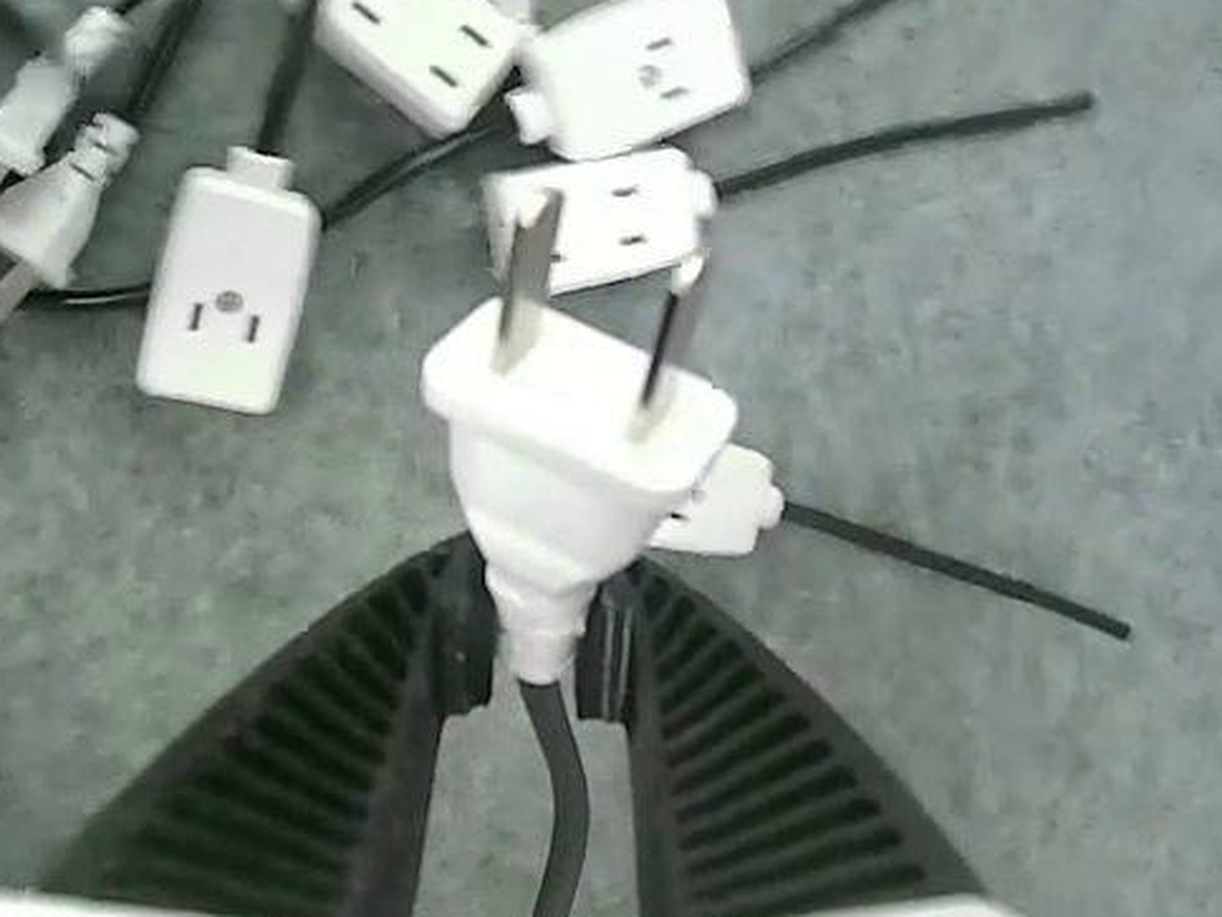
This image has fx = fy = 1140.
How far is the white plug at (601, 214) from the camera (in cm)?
28.3
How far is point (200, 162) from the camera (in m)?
0.266
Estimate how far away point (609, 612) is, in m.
0.117
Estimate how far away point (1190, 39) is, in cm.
35.9
